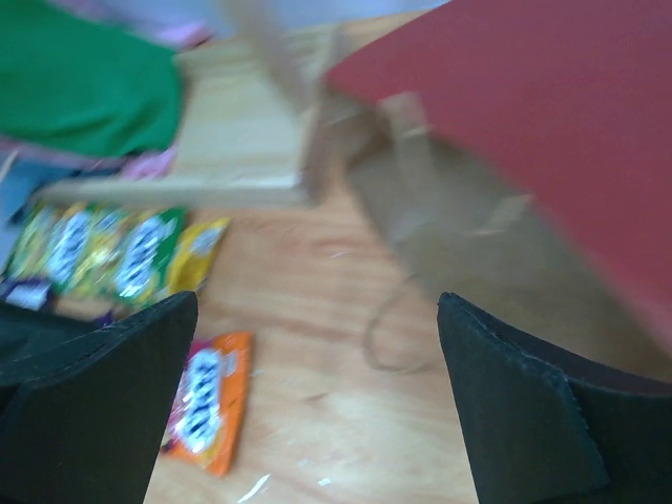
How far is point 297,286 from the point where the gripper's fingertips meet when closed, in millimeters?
302

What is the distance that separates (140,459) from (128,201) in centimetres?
53.1

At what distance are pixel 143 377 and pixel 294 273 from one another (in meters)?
0.347

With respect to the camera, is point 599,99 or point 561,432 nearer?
point 561,432

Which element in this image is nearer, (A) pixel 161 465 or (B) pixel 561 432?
(B) pixel 561 432

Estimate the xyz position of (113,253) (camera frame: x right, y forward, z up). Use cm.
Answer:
(-28.8, 53.3, -0.5)

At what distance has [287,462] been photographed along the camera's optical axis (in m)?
0.382

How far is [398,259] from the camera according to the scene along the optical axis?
16.27 inches

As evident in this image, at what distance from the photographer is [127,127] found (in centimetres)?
57.7

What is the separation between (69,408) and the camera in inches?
3.10

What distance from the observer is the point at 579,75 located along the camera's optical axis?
0.788 ft

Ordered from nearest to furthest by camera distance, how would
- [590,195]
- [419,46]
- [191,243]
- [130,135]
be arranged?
[590,195]
[419,46]
[191,243]
[130,135]

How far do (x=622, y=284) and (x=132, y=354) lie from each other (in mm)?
175

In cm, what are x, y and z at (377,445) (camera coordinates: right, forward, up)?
(3.9, 35.9, -17.4)

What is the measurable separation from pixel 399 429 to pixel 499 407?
0.288 m

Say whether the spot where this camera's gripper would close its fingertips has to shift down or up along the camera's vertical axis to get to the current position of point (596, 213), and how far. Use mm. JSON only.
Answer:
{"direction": "up", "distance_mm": 35}

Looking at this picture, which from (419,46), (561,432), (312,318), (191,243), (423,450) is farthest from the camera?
(191,243)

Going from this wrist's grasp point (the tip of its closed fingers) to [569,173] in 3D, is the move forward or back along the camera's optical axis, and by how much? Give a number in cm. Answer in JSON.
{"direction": "forward", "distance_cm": 4.5}

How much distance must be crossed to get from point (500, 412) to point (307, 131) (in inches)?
15.87

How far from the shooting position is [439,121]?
23.0cm

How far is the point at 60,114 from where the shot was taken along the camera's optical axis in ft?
1.760

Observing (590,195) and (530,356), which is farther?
(590,195)

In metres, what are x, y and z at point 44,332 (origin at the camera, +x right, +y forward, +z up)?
(-0.199, 0.278, -0.057)

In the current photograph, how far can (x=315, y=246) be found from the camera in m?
0.459

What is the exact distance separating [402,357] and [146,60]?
1.870 ft

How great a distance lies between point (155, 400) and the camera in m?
0.117

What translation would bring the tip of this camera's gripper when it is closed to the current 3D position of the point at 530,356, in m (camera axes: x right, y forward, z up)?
(0.049, -0.062, -0.003)
